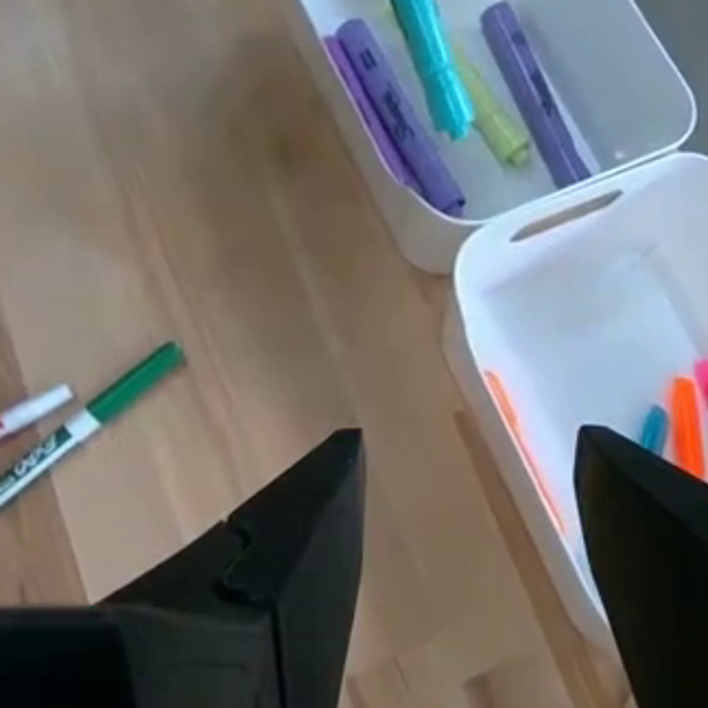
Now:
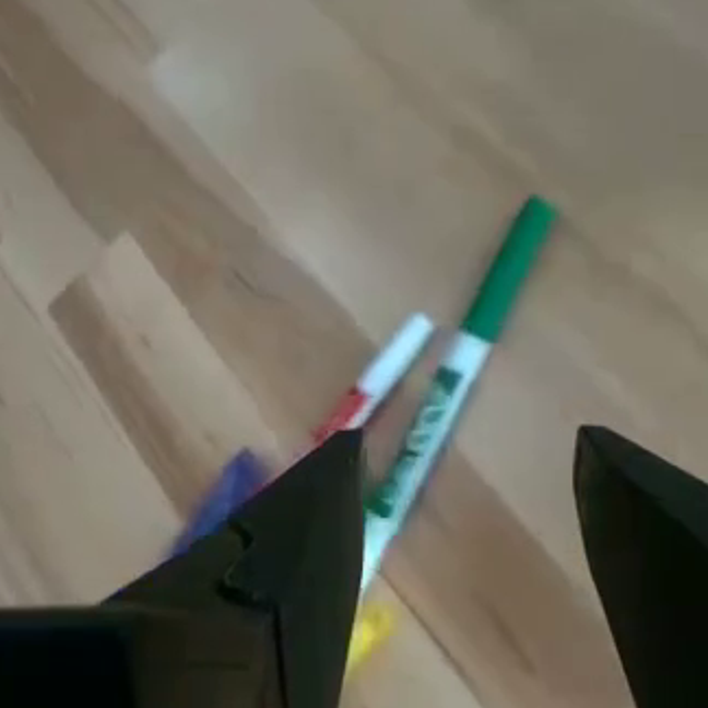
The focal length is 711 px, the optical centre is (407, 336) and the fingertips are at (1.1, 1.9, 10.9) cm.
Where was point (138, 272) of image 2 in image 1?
out of view
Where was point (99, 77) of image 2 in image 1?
out of view
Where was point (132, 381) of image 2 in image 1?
out of view
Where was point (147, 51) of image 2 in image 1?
out of view
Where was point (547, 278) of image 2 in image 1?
[158, 395]
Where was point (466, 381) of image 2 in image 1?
[73, 441]
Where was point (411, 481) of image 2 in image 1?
[6, 493]
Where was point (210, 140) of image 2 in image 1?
out of view
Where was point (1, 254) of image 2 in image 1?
out of view
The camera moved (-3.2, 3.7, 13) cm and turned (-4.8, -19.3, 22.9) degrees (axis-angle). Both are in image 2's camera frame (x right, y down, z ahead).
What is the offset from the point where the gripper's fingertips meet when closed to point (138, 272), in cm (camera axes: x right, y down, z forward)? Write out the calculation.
Match in image 1: out of view, so can't triangulate
Estimated depth ≈ 26.0 cm
Right of the camera = (x - centre x) · depth / focal length = (138 - 407) · 26.0 / 711 = -9.8 cm
Down from the camera = (y - centre y) · depth / focal length = (272 - 336) · 26.0 / 711 = -2.3 cm
Offset = (right, down, depth) - fingertips = (-9.8, -2.3, 26.0) - (1.1, 1.9, 10.9) = (-10.9, -4.2, 15.1) cm
Between the fingers? no
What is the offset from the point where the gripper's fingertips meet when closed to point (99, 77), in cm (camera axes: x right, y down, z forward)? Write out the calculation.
Match in image 1: out of view, so can't triangulate
Estimated depth ≈ 28.2 cm
Right of the camera ≈ -12.4 cm
Down from the camera ≈ -10.4 cm
Offset = (right, down, depth) - fingertips = (-12.4, -10.4, 28.2) - (1.1, 1.9, 10.9) = (-13.5, -12.3, 17.3) cm
Between the fingers? no
